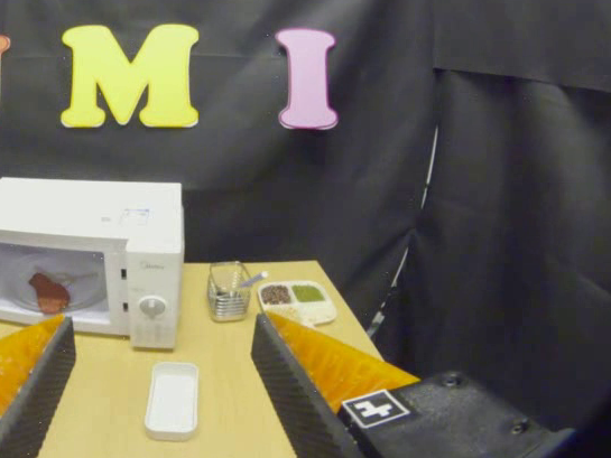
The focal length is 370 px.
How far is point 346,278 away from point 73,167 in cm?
96.2

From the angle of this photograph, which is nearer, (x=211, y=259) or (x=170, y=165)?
(x=170, y=165)

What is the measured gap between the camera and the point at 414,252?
49.88 inches

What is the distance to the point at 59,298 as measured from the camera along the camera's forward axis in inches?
21.98

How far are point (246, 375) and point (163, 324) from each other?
183 millimetres

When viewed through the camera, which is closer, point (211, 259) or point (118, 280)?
point (118, 280)

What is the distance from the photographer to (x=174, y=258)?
0.489 metres

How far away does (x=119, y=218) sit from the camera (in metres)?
0.532

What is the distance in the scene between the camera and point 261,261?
1.102 metres

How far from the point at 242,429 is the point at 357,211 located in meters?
0.810

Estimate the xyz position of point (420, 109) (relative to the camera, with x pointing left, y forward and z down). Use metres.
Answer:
(-0.399, 1.055, -0.392)

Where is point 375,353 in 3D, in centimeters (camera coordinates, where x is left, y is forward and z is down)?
(-16.7, 70.4, 28.4)

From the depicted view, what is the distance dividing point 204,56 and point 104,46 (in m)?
0.266

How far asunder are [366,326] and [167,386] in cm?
105.3

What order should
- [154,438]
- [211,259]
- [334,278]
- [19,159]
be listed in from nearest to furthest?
1. [154,438]
2. [19,159]
3. [211,259]
4. [334,278]

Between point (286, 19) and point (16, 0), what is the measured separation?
2.429 feet

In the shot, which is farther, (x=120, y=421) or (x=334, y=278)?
(x=334, y=278)

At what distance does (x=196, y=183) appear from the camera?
3.029 feet

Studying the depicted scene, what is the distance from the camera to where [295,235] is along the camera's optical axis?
43.38 inches

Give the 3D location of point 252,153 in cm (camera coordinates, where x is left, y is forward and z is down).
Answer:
(13.7, 94.3, -22.7)

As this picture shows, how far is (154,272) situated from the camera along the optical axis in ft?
1.605

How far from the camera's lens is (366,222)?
1.169 metres

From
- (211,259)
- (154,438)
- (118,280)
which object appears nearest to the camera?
(154,438)
